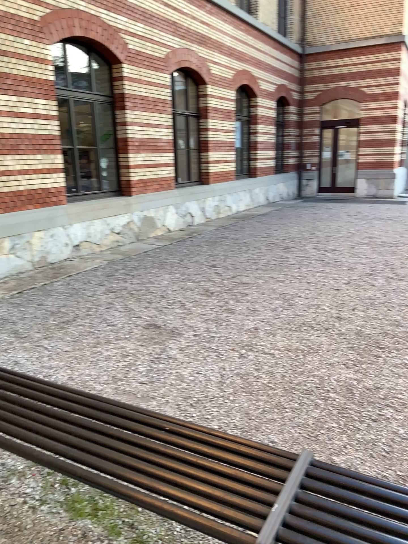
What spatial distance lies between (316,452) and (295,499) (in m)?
1.05

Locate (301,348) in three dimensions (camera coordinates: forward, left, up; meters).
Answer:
(3.90, -0.85, -0.71)

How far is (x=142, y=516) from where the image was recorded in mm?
2104

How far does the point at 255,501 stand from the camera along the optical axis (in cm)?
155

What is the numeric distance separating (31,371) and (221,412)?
159 cm

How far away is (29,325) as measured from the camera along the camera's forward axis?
14.9ft

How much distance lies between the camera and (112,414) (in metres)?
2.12

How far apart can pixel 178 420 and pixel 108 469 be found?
427 millimetres

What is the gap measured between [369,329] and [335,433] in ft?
5.72

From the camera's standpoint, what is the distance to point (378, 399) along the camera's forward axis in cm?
305

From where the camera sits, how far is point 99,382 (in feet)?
11.2

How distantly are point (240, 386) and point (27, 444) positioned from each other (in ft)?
5.66

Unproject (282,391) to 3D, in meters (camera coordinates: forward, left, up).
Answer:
(3.21, -0.57, -0.89)

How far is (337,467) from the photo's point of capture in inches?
67.3

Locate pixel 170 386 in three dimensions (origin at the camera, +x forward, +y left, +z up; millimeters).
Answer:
(3334, 245, -893)

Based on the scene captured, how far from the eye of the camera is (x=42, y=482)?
2354mm

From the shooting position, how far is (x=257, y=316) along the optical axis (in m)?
4.67
